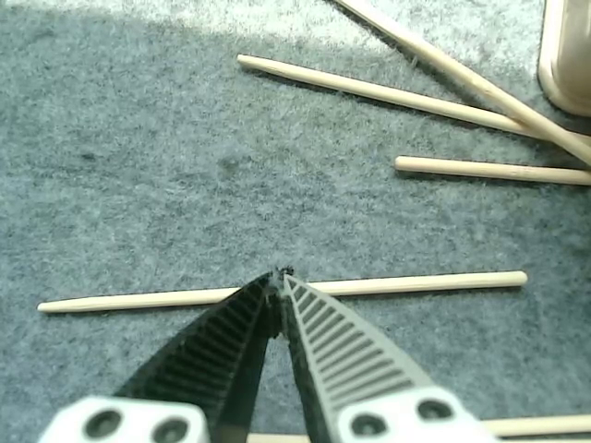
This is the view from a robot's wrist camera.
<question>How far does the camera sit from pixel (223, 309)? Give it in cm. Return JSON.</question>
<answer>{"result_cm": 10.9}</answer>
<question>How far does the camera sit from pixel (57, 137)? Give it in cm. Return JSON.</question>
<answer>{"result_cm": 18.5}</answer>
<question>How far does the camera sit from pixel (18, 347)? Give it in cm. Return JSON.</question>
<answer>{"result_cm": 17.1}</answer>
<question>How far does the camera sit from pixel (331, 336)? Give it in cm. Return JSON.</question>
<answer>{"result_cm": 9.8}</answer>
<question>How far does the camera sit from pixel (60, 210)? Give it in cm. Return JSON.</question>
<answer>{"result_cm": 18.0}</answer>
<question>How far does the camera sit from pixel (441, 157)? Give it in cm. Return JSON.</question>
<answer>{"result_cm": 17.1}</answer>
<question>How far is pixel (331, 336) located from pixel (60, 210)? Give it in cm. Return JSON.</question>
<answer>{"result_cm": 14.0}</answer>
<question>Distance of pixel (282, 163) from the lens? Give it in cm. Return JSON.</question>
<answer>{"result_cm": 17.6}</answer>
